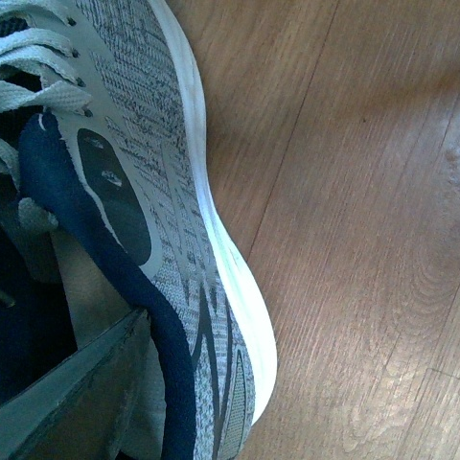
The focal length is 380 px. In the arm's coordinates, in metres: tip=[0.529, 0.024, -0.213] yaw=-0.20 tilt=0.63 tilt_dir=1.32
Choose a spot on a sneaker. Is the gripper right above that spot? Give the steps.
Sneaker: at (97, 160)
Where the gripper would land: (284, 298)
Gap right in the image ≈ -0.055 m
Gap up in the image ≈ 0.040 m
Image right, in the arm's axes = (cos(yaw), sin(yaw)) = (cos(-0.20), sin(-0.20)) = (0.980, -0.199)
Image up, in the arm's axes = (-sin(yaw), cos(yaw)) = (0.199, 0.980)
Move = gap right * image right + gap up * image up = -0.055 * (0.980, -0.199) + 0.040 * (0.199, 0.980) = (-0.046, 0.050) m
Goal = tip + move = (0.529, 0.024) + (-0.046, 0.050) = (0.483, 0.074) m
Distance to move = sqrt((-0.046)^2 + 0.050^2) = 0.068 m
Lined up (within 0.02 m)? 0.068 >= 0.02, so no
